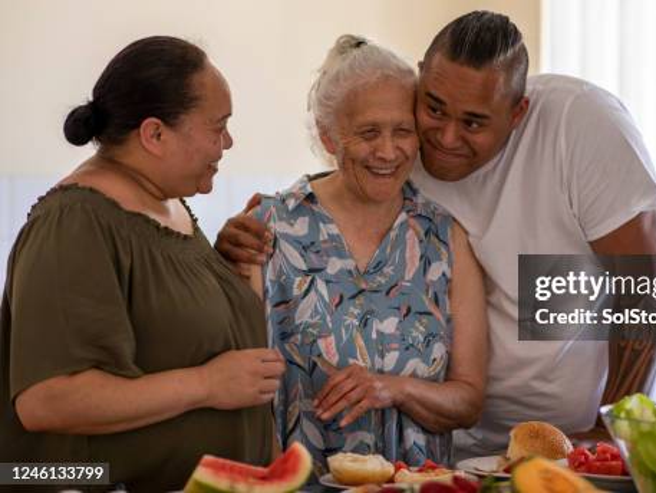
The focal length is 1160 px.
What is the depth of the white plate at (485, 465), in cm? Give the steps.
Endpoints: (455, 467), (507, 472)
Real span ~ 8.6 cm
Span in the image = sqrt((507 - 455)**2 + (472 - 467)**2) = 52 px
Depth = focal length * real span / span in the image = 1160 * 8.6 / 52 = 191.8 cm
